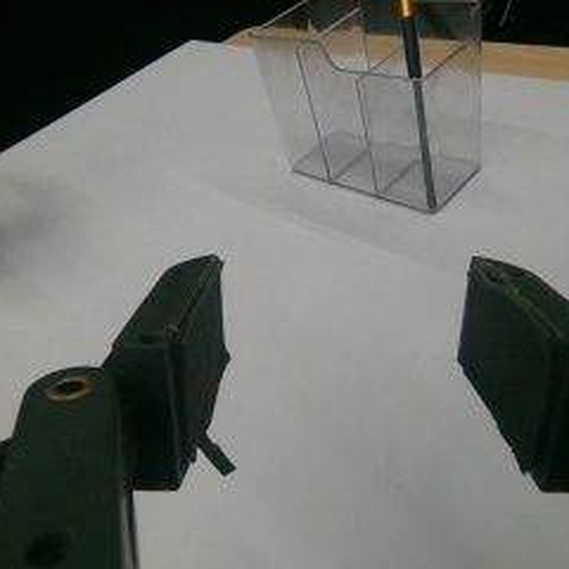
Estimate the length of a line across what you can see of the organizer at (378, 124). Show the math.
Real span ≈ 13.4 cm
Edges: (271, 106), (480, 106)
Span in the image = 480 − 271 = 209 px
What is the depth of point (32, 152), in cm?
53.7
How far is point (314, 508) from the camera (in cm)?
20.5
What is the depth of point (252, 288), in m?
0.306
